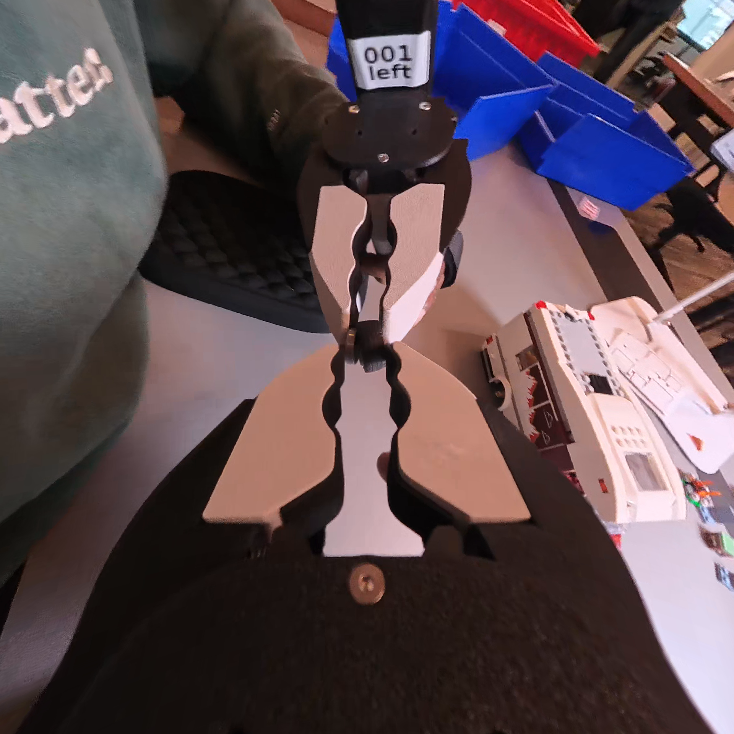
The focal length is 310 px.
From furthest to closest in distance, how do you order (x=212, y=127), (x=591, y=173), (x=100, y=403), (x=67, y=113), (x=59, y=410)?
1. (x=591, y=173)
2. (x=212, y=127)
3. (x=100, y=403)
4. (x=59, y=410)
5. (x=67, y=113)

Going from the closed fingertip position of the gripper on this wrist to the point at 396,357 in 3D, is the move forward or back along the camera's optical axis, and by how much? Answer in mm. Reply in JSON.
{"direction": "back", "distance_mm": 28}

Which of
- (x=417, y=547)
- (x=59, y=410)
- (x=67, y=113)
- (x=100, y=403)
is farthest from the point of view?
(x=417, y=547)

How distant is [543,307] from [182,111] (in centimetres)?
40.0

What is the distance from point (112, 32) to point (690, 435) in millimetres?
603

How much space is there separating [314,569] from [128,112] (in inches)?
8.61

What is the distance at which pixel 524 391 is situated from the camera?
25.0cm

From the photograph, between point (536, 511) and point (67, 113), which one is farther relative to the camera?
point (67, 113)

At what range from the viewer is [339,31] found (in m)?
0.380

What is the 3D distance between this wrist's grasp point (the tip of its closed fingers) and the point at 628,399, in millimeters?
215

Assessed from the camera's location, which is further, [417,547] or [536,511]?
[417,547]

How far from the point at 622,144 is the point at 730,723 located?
0.705 meters

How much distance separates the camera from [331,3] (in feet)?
1.670

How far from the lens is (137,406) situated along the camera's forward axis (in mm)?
185

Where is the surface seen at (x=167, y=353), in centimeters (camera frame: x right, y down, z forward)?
(-13.2, -0.9, 20.5)

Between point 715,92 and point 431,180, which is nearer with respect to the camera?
point 431,180

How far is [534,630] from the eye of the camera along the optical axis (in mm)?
44

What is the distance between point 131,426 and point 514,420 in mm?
272

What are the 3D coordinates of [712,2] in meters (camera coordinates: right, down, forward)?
(4.380, -4.623, 3.909)

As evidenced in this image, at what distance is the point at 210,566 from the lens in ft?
0.181

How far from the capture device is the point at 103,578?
5.4cm

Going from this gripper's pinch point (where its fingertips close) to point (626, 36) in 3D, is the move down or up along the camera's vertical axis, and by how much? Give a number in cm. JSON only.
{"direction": "up", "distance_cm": 253.2}

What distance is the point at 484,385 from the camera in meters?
0.289

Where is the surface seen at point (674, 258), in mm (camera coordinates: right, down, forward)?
(2711, -960, 2718)

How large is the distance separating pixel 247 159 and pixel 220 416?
0.269 meters

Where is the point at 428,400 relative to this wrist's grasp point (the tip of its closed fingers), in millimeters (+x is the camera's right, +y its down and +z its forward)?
(19, 19, -50)

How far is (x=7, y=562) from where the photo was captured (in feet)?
0.431
